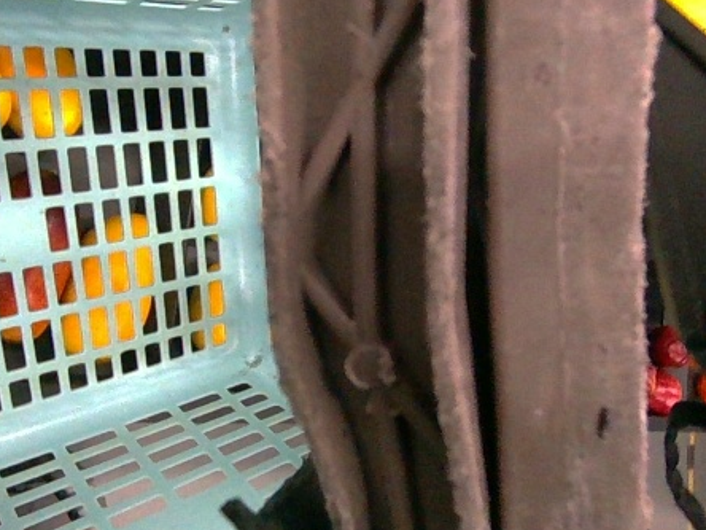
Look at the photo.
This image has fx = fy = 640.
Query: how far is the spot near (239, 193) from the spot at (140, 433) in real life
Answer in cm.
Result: 14.0 cm
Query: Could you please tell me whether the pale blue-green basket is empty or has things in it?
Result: The pale blue-green basket has orange, yellow and red items in it.
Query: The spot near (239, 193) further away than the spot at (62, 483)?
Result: yes
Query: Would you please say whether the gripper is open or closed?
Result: I'm afraid it isn't clear from this photo whether the gripper is open or closed.
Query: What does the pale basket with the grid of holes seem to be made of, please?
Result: Molded plastic
